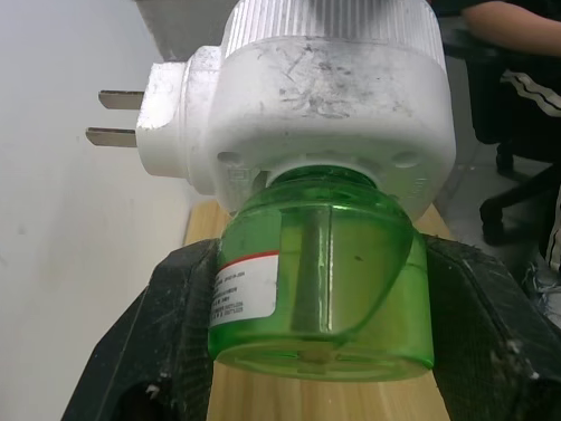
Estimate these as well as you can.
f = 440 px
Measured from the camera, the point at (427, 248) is 8.3 centimeters away.
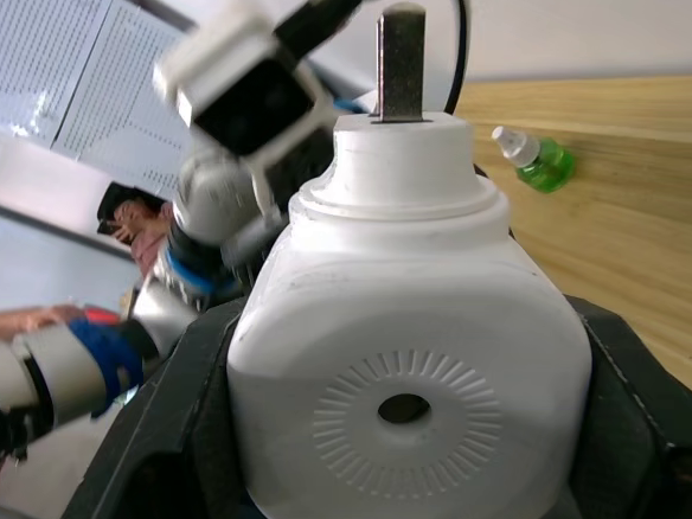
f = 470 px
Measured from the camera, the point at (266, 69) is 15.5 centimeters away.
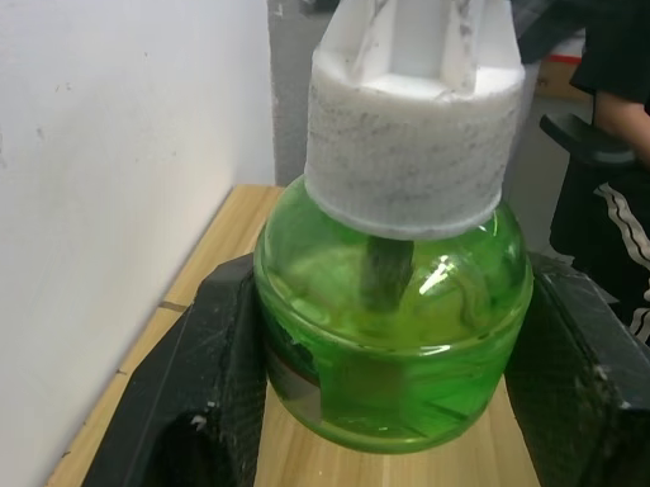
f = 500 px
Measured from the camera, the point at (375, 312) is 6.4 centimeters away.
